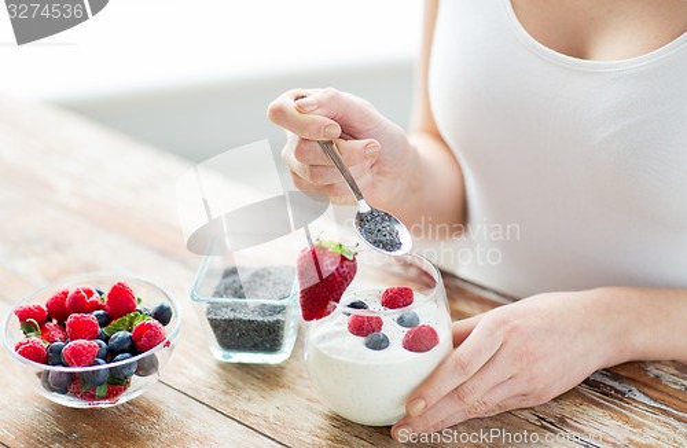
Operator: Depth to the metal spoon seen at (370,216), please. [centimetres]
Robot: Maybe 87.7 cm.
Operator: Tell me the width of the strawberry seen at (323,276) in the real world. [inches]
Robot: Roughly 1.4 in.
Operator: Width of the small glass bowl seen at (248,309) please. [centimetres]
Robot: About 7.4 cm.
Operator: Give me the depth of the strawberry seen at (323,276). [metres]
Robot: The strawberry seen at (323,276) sits about 0.844 m away.
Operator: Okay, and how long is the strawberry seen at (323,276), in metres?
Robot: It's 0.050 m long.
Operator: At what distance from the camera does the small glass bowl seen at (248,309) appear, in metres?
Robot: Somewhere near 0.897 m.
